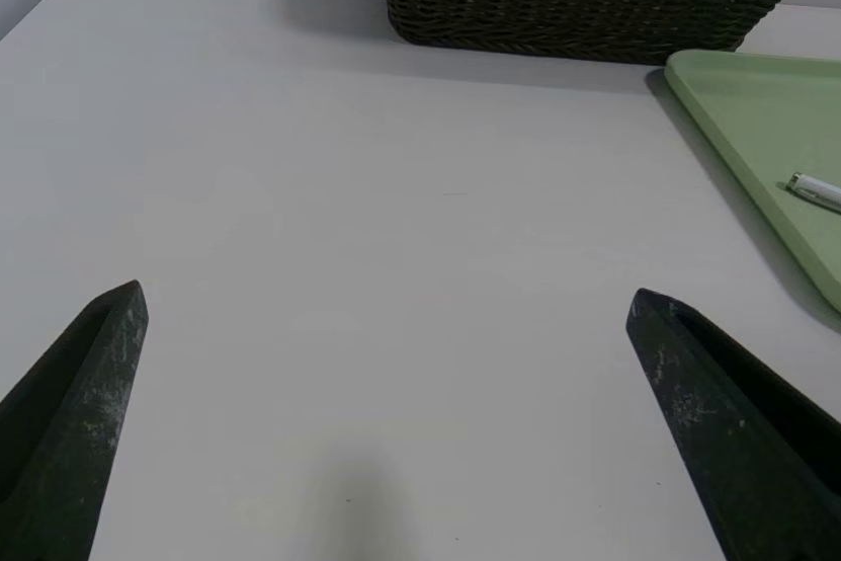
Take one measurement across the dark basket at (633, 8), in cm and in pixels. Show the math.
Actual size ~ 23.6 cm
Opposite edges: (389, 9), (770, 9)
Size in pixels = 770 - 389 = 381 px
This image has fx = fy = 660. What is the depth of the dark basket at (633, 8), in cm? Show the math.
Depth = focal length * actual size / size in pixels = 660 * 23.6 / 381 = 40.9 cm
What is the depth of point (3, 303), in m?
0.24
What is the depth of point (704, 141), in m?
0.37
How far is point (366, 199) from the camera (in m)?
0.30
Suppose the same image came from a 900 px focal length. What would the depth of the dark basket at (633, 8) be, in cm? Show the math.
Depth = focal length * actual size / size in pixels = 900 * 23.6 / 381 = 55.7 cm
